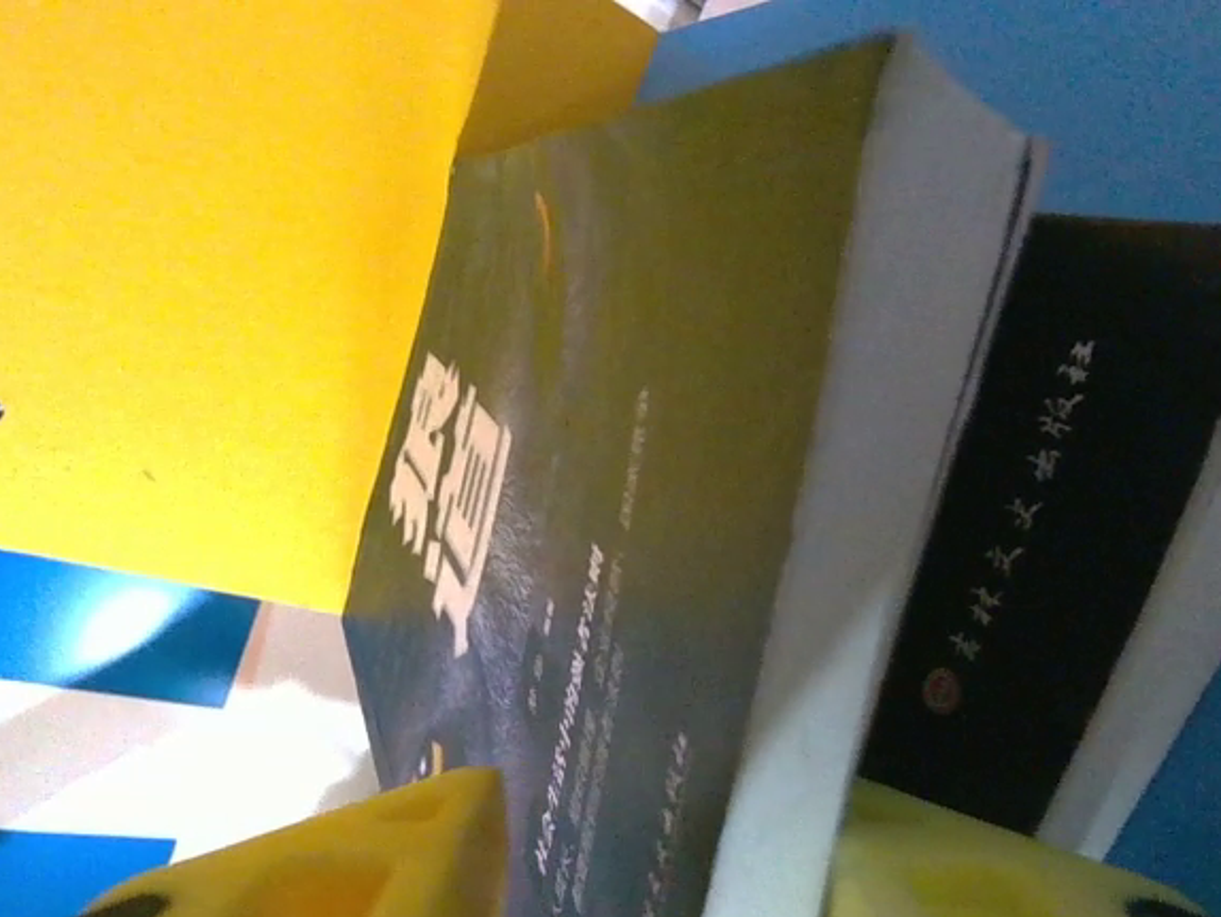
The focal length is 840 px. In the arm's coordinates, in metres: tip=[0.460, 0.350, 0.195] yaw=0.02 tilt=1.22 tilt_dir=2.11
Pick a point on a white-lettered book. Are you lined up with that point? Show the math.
White-lettered book: at (598, 596)
Spot straight below the gripper: (648, 809)
Gap right in the image ≈ 0.002 m
Gap up in the image ≈ 0.023 m
Image right, in the arm's axes = (cos(yaw), sin(yaw)) = (cos(0.02), sin(0.02)) = (1.000, 0.020)
Image up, in the arm's axes = (-sin(yaw), cos(yaw)) = (-0.020, 1.000)
Move = gap right · image right + gap up · image up = 0.002 · (1.000, 0.020) + 0.023 · (-0.020, 1.000) = (0.002, 0.023) m
Goal = tip + move = (0.460, 0.350) + (0.002, 0.023) = (0.462, 0.373) m
Length of the move = √(0.002² + 0.023²) = 0.023 m
Lined up (within 0.02 m)? 0.023 ≥ 0.02, so no
